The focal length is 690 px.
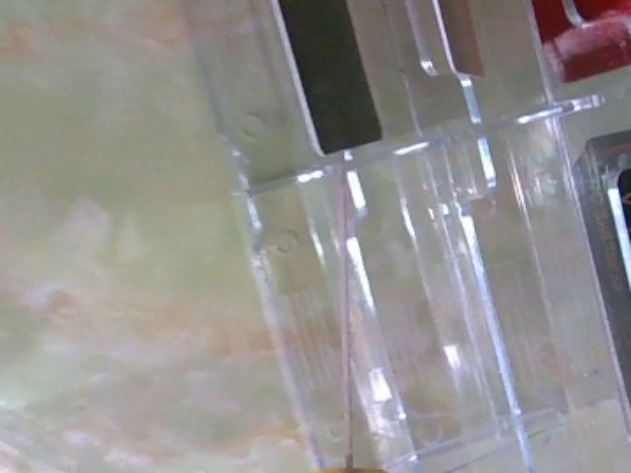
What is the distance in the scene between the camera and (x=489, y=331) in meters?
0.221

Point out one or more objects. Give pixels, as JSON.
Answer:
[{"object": "clear plastic tray", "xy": [422, 324]}]

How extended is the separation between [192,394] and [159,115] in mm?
87

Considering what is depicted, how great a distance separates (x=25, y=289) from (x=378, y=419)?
11.7 cm

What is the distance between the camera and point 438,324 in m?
0.219

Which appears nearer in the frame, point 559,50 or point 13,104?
point 559,50

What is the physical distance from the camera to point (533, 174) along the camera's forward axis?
0.217 m

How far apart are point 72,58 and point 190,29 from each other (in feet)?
0.117

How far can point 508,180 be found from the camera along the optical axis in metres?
0.216

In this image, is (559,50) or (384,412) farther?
(384,412)

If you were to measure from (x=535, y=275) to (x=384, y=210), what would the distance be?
0.054 metres

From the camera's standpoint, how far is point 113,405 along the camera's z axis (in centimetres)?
21.4

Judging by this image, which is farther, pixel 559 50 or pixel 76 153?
pixel 76 153

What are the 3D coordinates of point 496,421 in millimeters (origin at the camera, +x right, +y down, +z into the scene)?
(60, 61, 224)

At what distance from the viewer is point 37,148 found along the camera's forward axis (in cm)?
20.5

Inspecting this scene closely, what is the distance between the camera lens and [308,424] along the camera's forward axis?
0.219m

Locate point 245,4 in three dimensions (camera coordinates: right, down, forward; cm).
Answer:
(-2.1, -7.0, 20.6)

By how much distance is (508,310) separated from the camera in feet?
0.723
